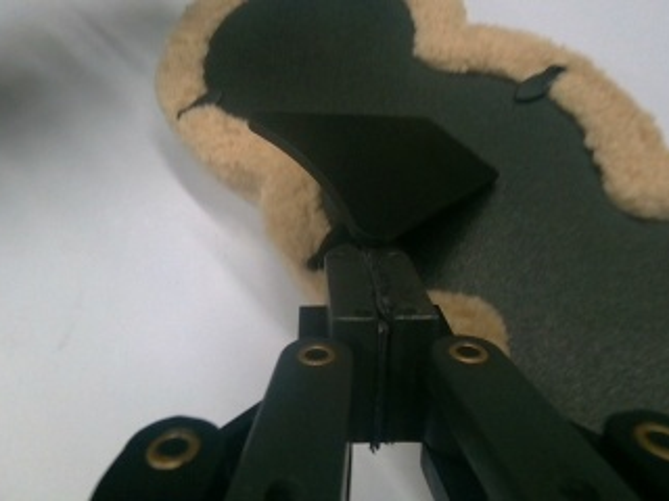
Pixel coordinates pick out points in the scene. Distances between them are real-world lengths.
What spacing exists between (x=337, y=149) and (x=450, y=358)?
0.196 ft

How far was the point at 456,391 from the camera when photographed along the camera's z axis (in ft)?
0.20

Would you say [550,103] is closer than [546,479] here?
No

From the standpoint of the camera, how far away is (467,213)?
13.9 cm

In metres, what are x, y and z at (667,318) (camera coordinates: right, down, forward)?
(0.088, 0.018, 0.122)

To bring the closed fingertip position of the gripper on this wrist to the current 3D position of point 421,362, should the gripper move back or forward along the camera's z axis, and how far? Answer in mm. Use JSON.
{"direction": "back", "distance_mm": 34}

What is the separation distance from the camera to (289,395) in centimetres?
6.2

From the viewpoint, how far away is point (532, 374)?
12.0cm

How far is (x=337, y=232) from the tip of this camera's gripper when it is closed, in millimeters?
19

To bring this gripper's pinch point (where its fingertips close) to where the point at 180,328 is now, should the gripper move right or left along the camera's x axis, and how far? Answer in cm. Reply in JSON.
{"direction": "left", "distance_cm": 6.3}

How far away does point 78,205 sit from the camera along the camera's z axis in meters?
0.20

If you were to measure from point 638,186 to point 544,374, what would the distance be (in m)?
0.07

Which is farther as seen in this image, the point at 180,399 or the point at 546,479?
the point at 180,399

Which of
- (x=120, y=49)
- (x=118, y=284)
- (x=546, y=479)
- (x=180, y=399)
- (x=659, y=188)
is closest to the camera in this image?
(x=546, y=479)

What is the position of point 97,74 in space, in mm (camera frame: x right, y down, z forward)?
(-125, -93, 235)

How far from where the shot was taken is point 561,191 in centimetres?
14.2

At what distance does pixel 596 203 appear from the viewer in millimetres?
139

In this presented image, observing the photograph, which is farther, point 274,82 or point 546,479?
point 274,82

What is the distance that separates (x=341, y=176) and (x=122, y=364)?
0.12 m

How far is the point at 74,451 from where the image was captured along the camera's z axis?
152 mm

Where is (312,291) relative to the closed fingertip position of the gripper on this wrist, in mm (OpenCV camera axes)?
(-12, 4, 9)

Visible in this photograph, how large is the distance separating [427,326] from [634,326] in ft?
0.25

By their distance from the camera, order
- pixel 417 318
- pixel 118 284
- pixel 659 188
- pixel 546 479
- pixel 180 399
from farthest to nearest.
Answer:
pixel 118 284 > pixel 180 399 > pixel 659 188 > pixel 417 318 > pixel 546 479

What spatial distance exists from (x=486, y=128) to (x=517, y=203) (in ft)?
0.10

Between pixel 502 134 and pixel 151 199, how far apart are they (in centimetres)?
14.3

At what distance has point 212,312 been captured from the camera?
168 mm

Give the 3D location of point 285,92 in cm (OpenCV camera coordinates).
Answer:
(-1.9, -6.2, 17.6)
